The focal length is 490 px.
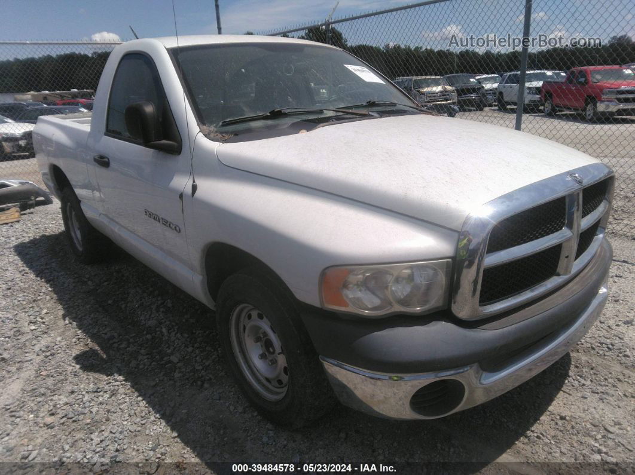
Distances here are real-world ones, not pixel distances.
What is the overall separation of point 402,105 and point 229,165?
160cm

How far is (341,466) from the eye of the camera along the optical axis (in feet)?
7.50

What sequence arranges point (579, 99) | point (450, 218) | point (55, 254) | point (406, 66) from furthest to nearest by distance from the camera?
point (579, 99) → point (406, 66) → point (55, 254) → point (450, 218)

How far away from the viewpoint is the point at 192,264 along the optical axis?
2756mm

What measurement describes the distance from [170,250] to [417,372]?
1.75 meters

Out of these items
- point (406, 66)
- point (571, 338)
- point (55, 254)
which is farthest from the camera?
point (406, 66)

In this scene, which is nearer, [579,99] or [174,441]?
[174,441]

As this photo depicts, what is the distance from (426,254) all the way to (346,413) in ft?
4.04

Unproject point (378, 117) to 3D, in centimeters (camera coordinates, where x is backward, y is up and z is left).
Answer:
(-303, 74, -37)

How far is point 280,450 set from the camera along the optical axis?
2391 millimetres

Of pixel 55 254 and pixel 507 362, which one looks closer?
pixel 507 362

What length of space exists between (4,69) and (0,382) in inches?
400

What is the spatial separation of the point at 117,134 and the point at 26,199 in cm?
472

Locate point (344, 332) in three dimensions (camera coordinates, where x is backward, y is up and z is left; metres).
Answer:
(-1.89, -0.36, -0.10)

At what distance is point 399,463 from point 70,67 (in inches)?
414

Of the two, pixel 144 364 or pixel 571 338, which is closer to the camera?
pixel 571 338

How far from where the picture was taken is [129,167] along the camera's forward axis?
10.4 ft

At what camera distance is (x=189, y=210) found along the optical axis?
2.60 m

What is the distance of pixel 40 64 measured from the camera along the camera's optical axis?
9906mm

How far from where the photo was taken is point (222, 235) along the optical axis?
2.36 meters

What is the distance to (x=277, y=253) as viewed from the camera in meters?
2.05

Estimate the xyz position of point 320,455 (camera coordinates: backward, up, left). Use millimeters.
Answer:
(-2355, -1045, -16)

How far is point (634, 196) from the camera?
20.9 ft
